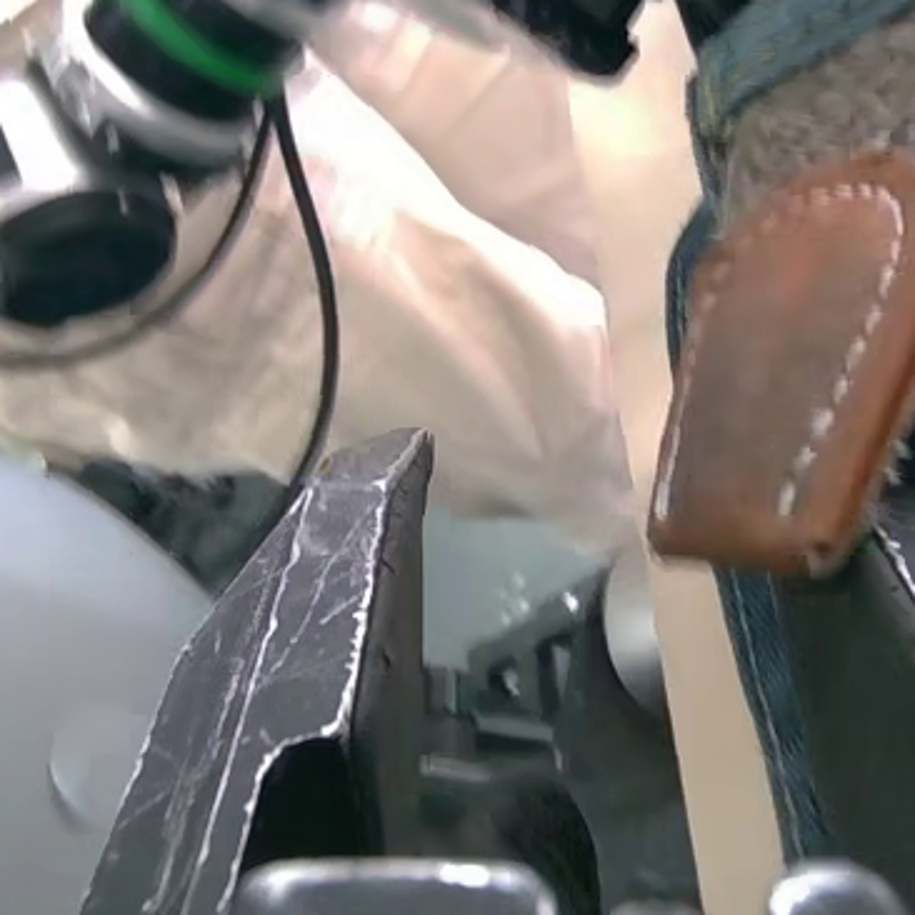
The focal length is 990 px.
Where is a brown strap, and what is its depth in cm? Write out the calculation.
Location: (826, 298)
Edges: (736, 564), (873, 153)
Size in pixels = √((873 − 736)² + (564 − 153)²) = 433 px
Real size ≈ 3.4 cm
Depth = focal length × real size ÷ size in pixels = 990 × 3.4 ÷ 433 = 7.8 cm
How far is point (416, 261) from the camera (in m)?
0.576
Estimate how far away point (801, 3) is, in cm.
8.9
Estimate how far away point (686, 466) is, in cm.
7.8
